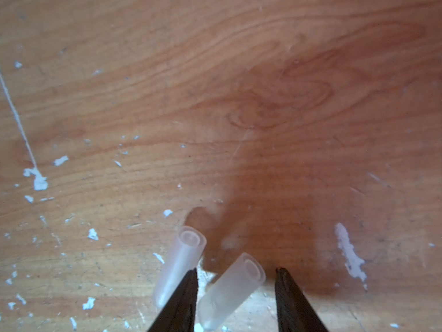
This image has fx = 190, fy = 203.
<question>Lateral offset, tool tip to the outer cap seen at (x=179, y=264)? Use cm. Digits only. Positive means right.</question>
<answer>-2.7</answer>
